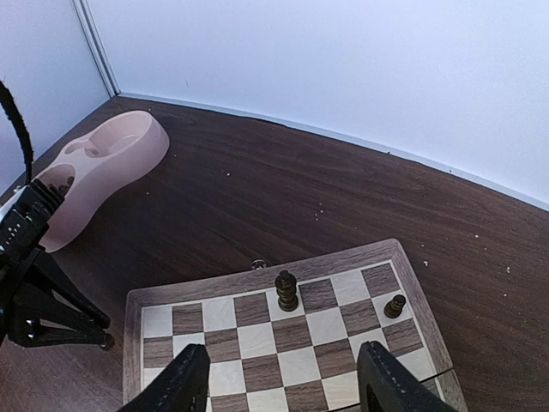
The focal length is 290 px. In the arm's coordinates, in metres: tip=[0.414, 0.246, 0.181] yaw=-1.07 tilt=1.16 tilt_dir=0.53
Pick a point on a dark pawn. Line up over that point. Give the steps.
Dark pawn: at (393, 308)
Spot straight below the gripper: (299, 395)
Offset right in the image ≈ 0.081 m
Offset up in the image ≈ 0.061 m
Image right, in the arm's axes = (cos(yaw), sin(yaw)) = (cos(-1.07), sin(-1.07)) = (0.480, -0.877)
Image up, in the arm's axes = (-sin(yaw), cos(yaw)) = (0.877, 0.480)
Move = offset right * image right + offset up * image up = 0.081 * (0.480, -0.877) + 0.061 * (0.877, 0.480) = (0.092, -0.042) m
Target = tip + move = (0.414, 0.246) + (0.092, -0.042) = (0.506, 0.204) m
Length of the move = sqrt(0.092^2 + (-0.042)^2) = 0.101 m
Already lined up (within 0.02 m)? 0.101 >= 0.02, so no
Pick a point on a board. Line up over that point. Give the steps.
Board: at (279, 360)
Spot straight below the gripper: (299, 395)
Offset right in the image ≈ -0.016 m
Offset up in the image ≈ 0.031 m
Image right, in the arm's axes = (cos(yaw), sin(yaw)) = (cos(-1.07), sin(-1.07)) = (0.480, -0.877)
Image up, in the arm's axes = (-sin(yaw), cos(yaw)) = (0.877, 0.480)
Move = offset right * image right + offset up * image up = -0.016 * (0.480, -0.877) + 0.031 * (0.877, 0.480) = (0.020, 0.029) m
Target = tip + move = (0.414, 0.246) + (0.020, 0.029) = (0.434, 0.275) m
Length of the move = sqrt(0.020^2 + 0.029^2) = 0.035 m
Already lined up (within 0.02 m)? 0.035 >= 0.02, so no
